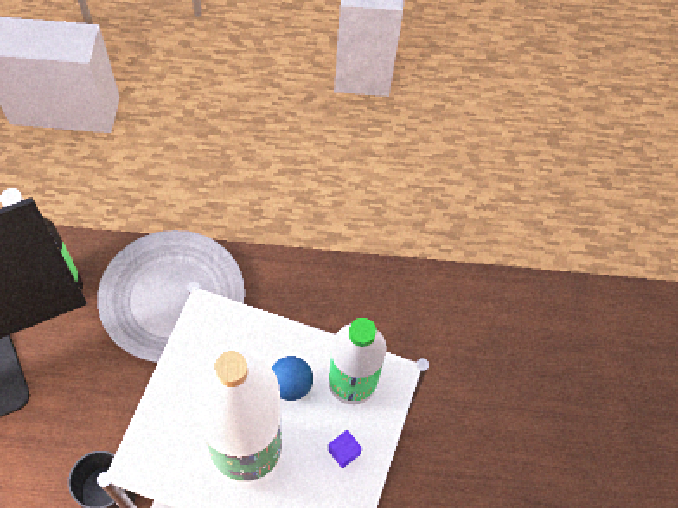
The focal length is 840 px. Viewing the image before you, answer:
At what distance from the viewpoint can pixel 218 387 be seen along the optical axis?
0.778 meters

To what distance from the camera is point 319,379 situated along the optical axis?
3.560ft

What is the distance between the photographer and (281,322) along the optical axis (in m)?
1.120

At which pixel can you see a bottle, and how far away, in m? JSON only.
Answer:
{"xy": [239, 419], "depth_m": 0.796}

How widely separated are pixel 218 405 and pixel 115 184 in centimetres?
200.3

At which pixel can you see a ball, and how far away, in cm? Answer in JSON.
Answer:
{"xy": [293, 377], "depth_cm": 102.6}

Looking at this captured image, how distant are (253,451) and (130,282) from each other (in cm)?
69.1

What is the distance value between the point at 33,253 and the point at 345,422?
0.496 metres

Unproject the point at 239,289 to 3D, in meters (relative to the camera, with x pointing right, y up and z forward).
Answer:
(-0.175, -0.062, 1.469)

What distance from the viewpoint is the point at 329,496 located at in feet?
3.327

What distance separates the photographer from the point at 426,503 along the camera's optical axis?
4.368ft

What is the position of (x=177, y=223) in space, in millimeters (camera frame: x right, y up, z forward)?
(-504, 94, 2607)

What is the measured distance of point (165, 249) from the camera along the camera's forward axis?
4.954 feet

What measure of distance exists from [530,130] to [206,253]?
1639 millimetres

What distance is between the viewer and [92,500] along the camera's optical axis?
1.299m

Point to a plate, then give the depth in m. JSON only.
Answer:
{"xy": [158, 287], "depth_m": 1.482}

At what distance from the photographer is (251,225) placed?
2.617 meters
